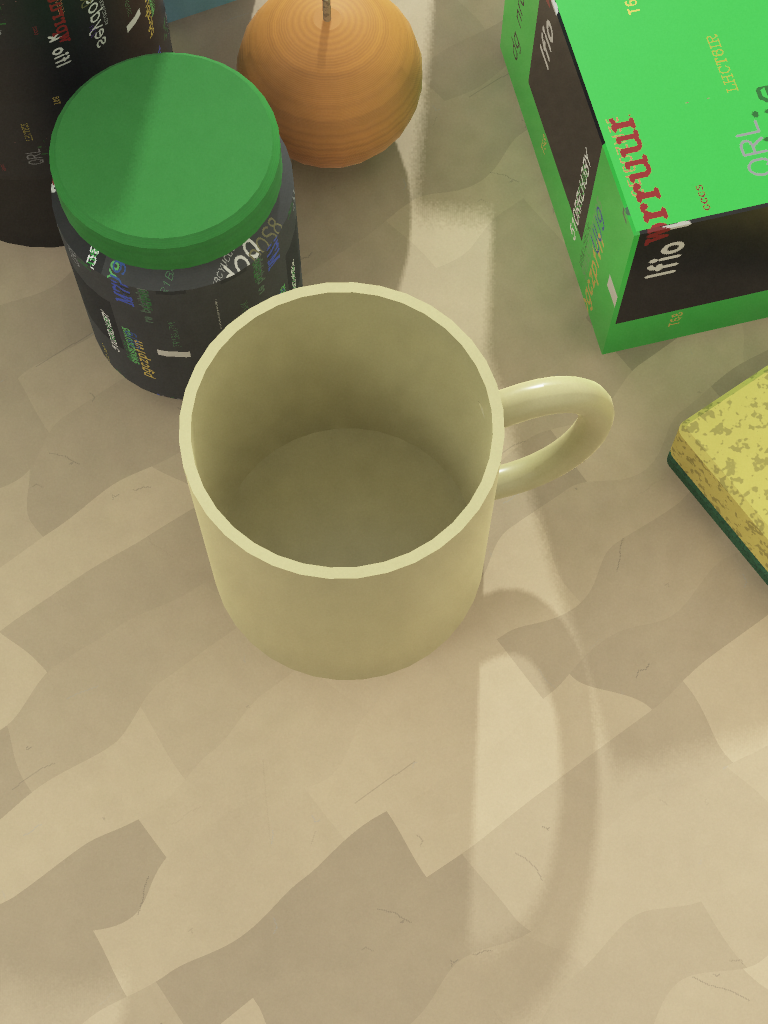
the jar @ (172,209) depth estimate: 44.4 cm.
point (591,604) depth estimate: 50.4 cm.
point (334,344) depth estimate: 46.8 cm.
the mug @ (359,472) depth estimate: 51.5 cm.
point (47,207) depth estimate: 52.6 cm.
point (76,186) depth estimate: 44.6 cm.
distance from camera to point (566,466): 48.6 cm.
range to point (122,572): 50.7 cm.
